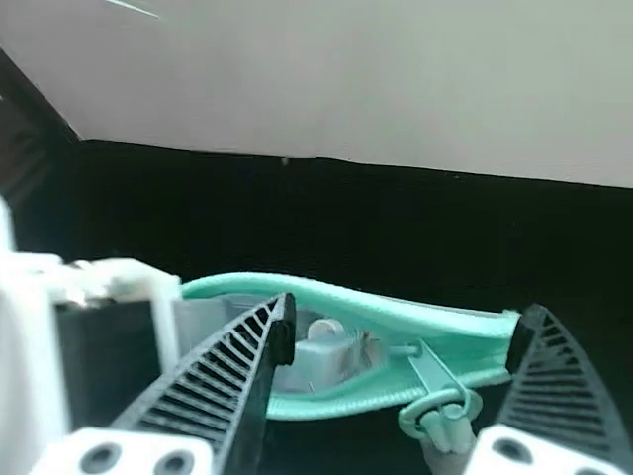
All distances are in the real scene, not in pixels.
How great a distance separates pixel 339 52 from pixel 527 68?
14.1 cm

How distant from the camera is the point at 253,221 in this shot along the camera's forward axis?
462 millimetres

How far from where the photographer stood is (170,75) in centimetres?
45.5

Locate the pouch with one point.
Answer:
[345, 302]

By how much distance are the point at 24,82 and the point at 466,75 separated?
56.0 cm

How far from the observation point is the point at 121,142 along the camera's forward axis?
62.6 centimetres

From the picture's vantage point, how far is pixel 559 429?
80mm

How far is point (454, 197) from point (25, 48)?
1.648ft

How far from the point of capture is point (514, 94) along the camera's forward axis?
33.5cm

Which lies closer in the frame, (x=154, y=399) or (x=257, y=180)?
(x=154, y=399)

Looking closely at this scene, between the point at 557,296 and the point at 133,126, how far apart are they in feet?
1.692

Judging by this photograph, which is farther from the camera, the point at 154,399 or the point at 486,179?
the point at 486,179

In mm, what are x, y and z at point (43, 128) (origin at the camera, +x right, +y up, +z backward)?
(-405, 156, -637)

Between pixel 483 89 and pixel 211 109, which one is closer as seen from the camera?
pixel 483 89

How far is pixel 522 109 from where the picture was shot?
0.345m

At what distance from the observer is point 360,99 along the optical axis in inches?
15.48

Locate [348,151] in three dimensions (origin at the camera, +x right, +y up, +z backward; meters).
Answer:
(0.022, 0.090, -0.467)

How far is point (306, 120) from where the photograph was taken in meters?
0.448
